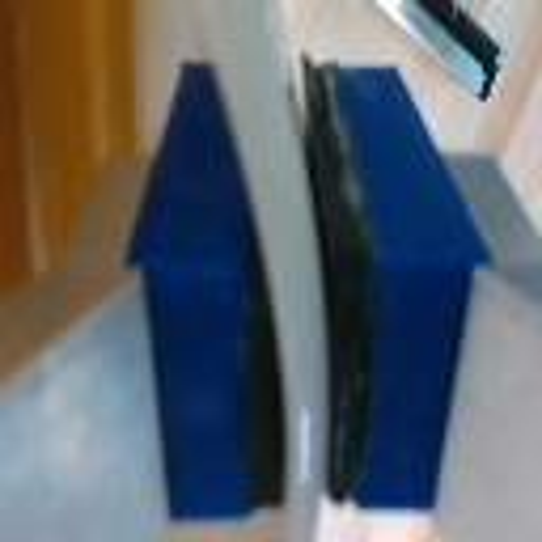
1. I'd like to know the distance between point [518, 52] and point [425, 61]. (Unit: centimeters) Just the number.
8
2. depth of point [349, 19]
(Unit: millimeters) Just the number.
426
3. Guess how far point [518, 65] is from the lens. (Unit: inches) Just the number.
18
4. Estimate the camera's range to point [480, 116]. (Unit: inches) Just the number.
18
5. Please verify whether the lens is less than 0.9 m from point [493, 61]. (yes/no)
Yes
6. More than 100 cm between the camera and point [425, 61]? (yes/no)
No
